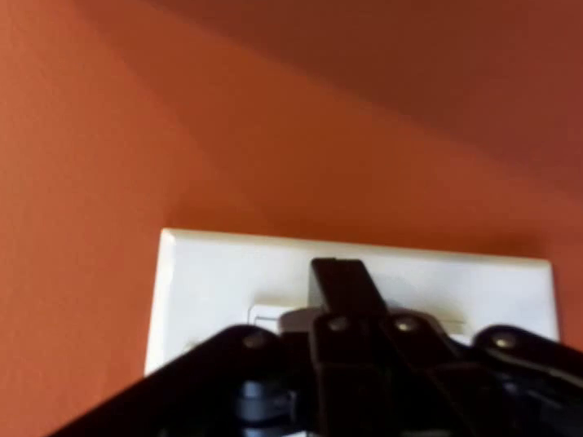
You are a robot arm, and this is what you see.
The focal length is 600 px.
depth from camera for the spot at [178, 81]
~0.204 meters
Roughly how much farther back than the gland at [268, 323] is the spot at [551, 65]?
The camera can't see the gland from here.
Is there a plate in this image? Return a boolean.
true
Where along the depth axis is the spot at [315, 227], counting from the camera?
~0.194 meters
